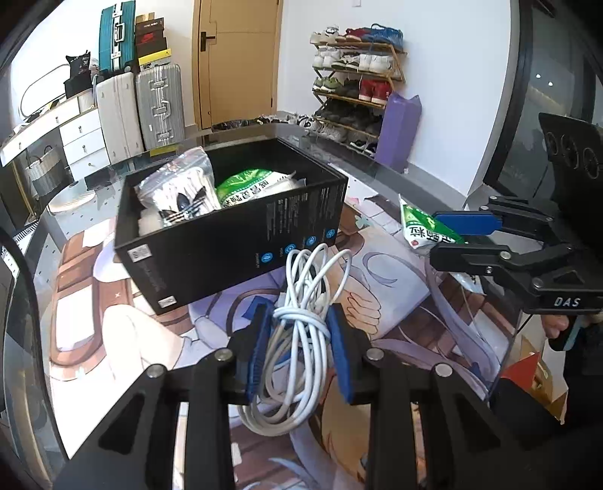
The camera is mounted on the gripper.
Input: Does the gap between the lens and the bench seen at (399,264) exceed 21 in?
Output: No.
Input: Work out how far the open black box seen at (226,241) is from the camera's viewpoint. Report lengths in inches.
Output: 5.8 in from the camera.
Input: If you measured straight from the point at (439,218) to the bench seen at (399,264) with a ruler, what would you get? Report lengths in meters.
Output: They're about 0.075 m apart.
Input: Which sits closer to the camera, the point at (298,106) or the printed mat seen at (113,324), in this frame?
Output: The printed mat seen at (113,324) sits closer.
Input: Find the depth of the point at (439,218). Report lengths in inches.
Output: Its depth is about 6.1 in.
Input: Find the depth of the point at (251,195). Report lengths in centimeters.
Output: Close to 20.8 cm.
